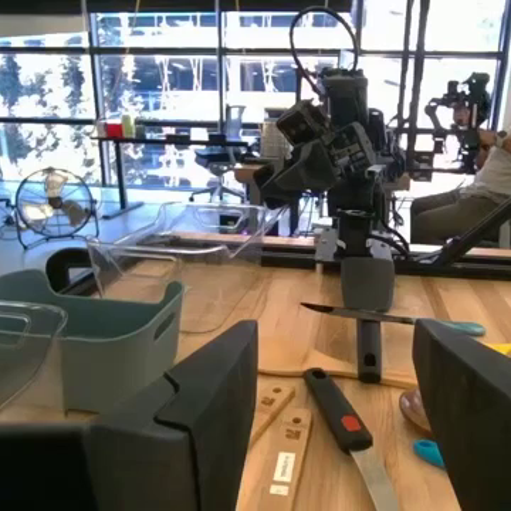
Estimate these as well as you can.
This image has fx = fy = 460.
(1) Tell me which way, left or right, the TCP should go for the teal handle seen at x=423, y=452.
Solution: right
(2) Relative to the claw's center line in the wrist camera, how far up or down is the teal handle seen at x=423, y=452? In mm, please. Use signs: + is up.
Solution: -204
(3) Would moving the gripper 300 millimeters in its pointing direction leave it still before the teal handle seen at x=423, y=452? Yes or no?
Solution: no
